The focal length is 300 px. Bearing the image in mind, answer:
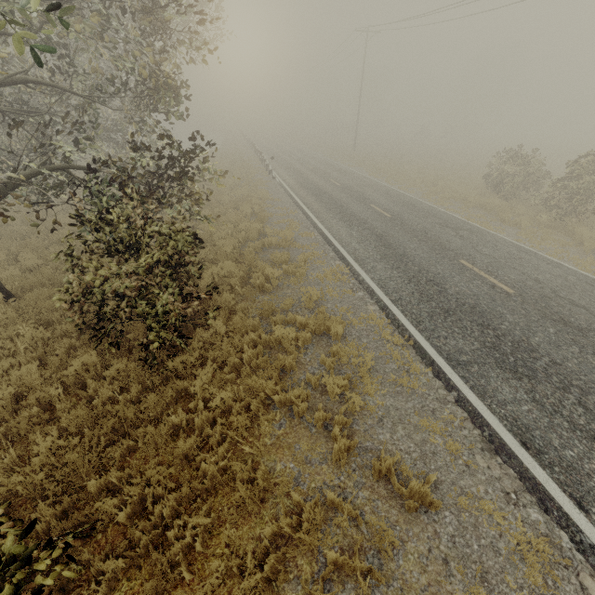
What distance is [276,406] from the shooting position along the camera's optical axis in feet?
18.3

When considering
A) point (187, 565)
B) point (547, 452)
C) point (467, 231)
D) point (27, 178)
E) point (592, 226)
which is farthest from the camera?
point (592, 226)

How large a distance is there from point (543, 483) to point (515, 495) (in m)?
0.43

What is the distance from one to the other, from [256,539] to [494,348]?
594 centimetres

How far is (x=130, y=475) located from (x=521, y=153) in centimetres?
2320

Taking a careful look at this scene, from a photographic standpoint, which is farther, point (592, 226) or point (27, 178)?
point (592, 226)

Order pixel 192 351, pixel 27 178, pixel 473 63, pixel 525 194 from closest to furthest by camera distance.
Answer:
pixel 192 351 < pixel 27 178 < pixel 525 194 < pixel 473 63

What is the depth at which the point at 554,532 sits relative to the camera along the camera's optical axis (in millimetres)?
3879

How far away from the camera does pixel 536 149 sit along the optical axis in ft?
56.0

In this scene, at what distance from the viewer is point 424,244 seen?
11.5 metres

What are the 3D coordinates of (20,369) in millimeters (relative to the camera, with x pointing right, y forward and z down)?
(-5578, 6000, 1453)

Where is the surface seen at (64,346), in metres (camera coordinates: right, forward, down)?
(-5.28, 6.75, 1.11)

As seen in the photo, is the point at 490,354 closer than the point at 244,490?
No

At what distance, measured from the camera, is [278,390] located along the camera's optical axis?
223 inches

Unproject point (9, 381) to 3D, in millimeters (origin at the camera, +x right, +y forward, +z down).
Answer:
(-5558, 5746, 1625)

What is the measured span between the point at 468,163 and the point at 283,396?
32.6m

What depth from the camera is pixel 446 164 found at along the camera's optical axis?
29.3 m

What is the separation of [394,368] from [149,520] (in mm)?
4951

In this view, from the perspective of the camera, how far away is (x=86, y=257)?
17.0 ft

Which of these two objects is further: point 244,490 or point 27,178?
point 27,178

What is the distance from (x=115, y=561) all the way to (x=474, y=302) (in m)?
8.83

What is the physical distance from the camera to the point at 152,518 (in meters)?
3.87

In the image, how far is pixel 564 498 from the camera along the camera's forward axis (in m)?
4.08
